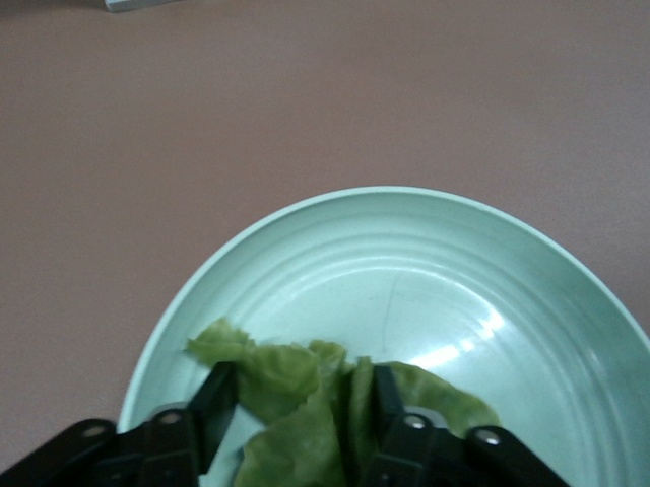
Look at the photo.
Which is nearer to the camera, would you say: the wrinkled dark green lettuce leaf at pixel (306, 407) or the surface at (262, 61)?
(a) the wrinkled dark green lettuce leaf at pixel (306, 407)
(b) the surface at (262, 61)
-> a
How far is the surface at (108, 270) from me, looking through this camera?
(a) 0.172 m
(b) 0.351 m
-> a
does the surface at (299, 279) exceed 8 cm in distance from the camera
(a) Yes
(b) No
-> a
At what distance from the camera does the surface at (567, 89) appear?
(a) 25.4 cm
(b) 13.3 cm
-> a
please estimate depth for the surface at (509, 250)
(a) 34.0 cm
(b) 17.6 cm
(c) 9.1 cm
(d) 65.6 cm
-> b
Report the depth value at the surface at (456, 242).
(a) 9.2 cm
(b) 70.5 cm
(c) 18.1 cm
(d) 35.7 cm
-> c
